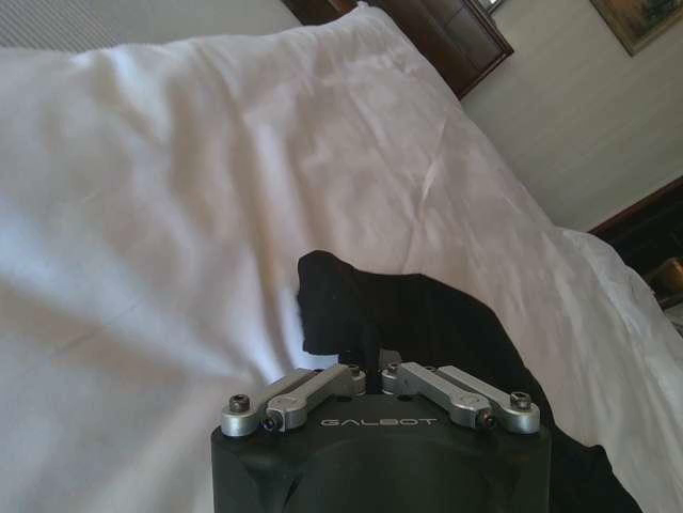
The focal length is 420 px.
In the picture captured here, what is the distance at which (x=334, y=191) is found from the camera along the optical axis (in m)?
0.382

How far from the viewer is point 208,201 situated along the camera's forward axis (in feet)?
0.820

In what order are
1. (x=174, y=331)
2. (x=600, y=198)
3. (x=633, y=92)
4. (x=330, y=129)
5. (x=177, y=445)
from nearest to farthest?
1. (x=177, y=445)
2. (x=174, y=331)
3. (x=330, y=129)
4. (x=633, y=92)
5. (x=600, y=198)

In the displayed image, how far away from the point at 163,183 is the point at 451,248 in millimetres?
357

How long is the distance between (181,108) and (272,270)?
0.132 metres

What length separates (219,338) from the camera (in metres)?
0.203

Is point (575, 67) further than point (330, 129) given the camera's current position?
Yes

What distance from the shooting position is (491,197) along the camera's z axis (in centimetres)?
83.3

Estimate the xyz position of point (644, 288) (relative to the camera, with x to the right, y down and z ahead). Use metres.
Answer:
(1.093, 0.093, 1.511)

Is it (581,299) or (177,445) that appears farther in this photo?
(581,299)

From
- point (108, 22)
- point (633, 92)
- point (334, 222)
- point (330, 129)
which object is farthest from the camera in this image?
point (633, 92)

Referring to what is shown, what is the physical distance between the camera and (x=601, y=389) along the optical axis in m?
0.631

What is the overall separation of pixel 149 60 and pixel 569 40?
10.570ft

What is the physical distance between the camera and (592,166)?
3.100 m

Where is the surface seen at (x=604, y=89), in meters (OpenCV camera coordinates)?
(1.785, -1.179, 2.840)

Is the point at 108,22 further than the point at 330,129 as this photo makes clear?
Yes

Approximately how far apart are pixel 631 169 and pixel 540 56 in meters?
1.078

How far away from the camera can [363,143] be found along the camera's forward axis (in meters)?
0.506

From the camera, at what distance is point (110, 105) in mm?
235

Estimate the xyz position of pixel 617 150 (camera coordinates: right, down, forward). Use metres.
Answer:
(1.984, -0.810, 3.010)

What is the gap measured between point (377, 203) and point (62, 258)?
11.73 inches

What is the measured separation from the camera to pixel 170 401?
6.78 inches

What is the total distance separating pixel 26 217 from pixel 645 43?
138.31 inches
